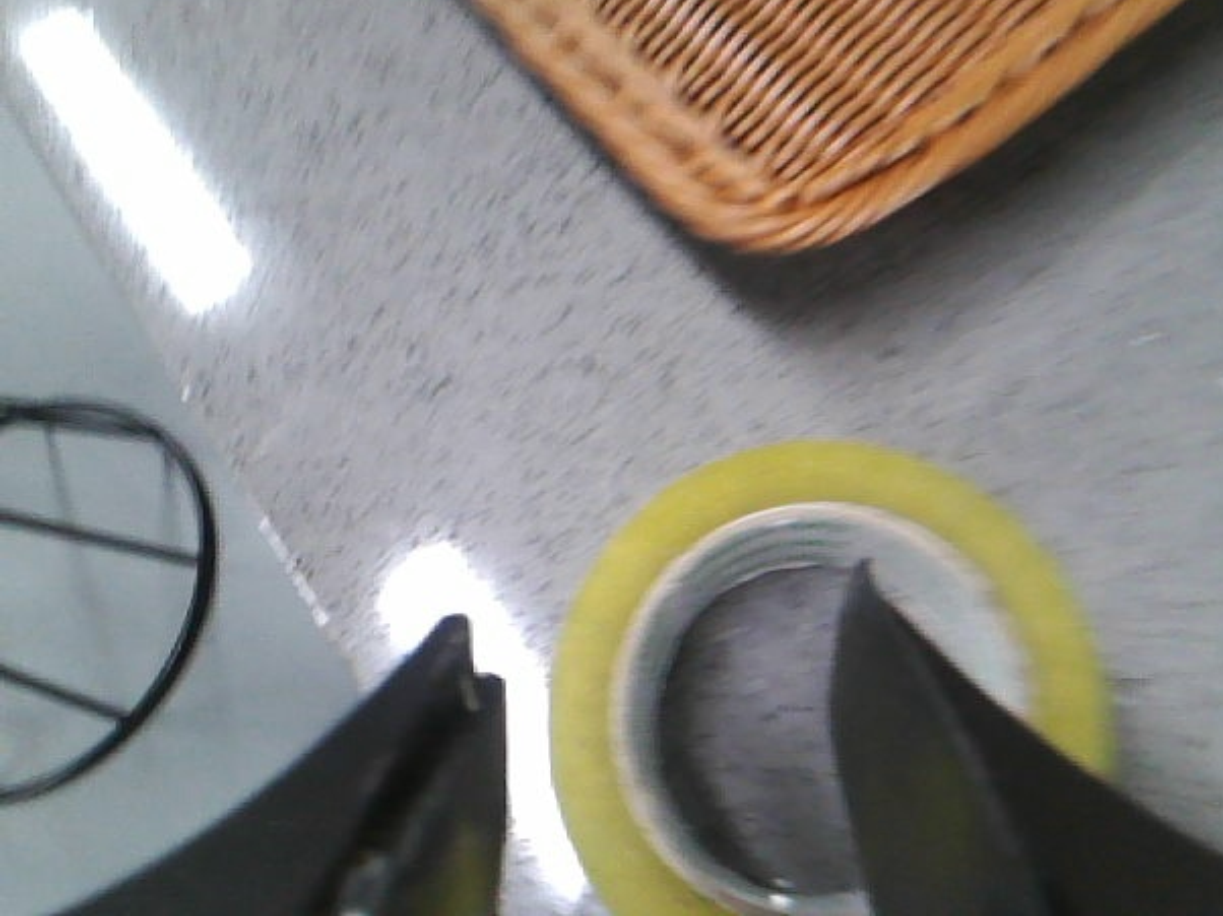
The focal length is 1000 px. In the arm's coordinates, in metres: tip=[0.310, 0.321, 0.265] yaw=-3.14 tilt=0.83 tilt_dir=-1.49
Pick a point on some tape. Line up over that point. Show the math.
Tape: at (742, 484)
Spot straight below the gripper: (722, 797)
Gap right in the image ≈ 0.010 m
Gap up in the image ≈ 0.059 m
Image right, in the arm's axes = (cos(yaw), sin(yaw)) = (cos(-3.14), sin(-3.14)) = (-1.000, -0.002)
Image up, in the arm's axes = (-sin(yaw), cos(yaw)) = (0.002, -1.000)
Move = gap right · image right + gap up · image up = 0.010 · (-1.000, -0.002) + 0.059 · (0.002, -1.000) = (-0.010, -0.059) m
Target = tip + move = (0.310, 0.321) + (-0.010, -0.059) = (0.300, 0.262) m
Distance to move = √((-0.010)² + (-0.059)²) = 0.060 m
Already lined up (within 0.02 m)? 0.060 ≥ 0.02, so no
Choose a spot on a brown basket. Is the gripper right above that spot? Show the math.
Brown basket: at (787, 88)
Spot straight below the gripper: (722, 797)
Gap right in the image ≈ 0.030 m
Gap up in the image ≈ 0.195 m
Image right, in the arm's axes = (cos(yaw), sin(yaw)) = (cos(-3.14), sin(-3.14)) = (-1.000, -0.002)
Image up, in the arm's axes = (-sin(yaw), cos(yaw)) = (0.002, -1.000)
Move = gap right · image right + gap up · image up = 0.030 · (-1.000, -0.002) + 0.195 · (0.002, -1.000) = (-0.030, -0.195) m
Target = tip + move = (0.310, 0.321) + (-0.030, -0.195) = (0.280, 0.126) m
Distance to move = √((-0.030)² + (-0.195)²) = 0.197 m
Lined up (within 0.02 m)? 0.197 ≥ 0.02, so no
